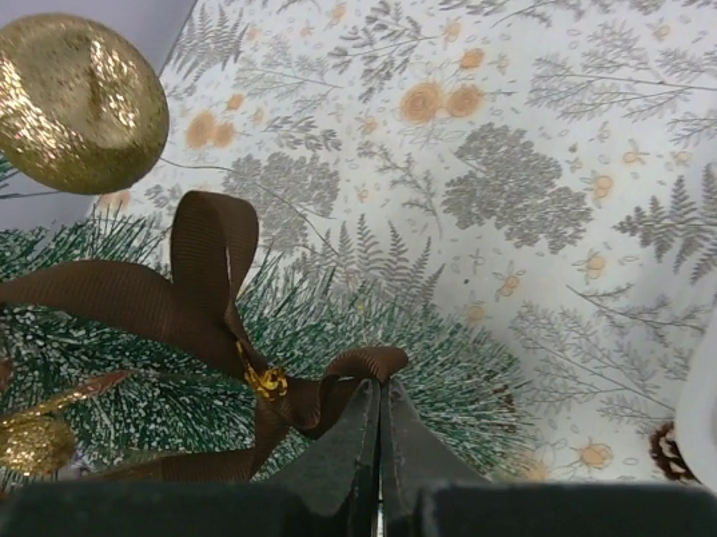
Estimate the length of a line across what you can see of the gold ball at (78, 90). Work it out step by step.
True size ≈ 3.6 cm
Edges: (27, 175), (114, 31)
Size in the image = √((114 − 27)² + (175 − 31)²) = 168 px
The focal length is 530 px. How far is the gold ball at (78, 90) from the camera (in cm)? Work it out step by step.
Depth = focal length × true size ÷ size in the image = 530 × 3.6 ÷ 168 = 11.4 cm
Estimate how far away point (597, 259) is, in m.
0.371
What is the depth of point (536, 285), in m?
0.388
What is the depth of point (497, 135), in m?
0.422
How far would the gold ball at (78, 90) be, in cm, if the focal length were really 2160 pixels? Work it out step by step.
Depth = focal length × true size ÷ size in the image = 2160 × 3.6 ÷ 168 = 46.3 cm
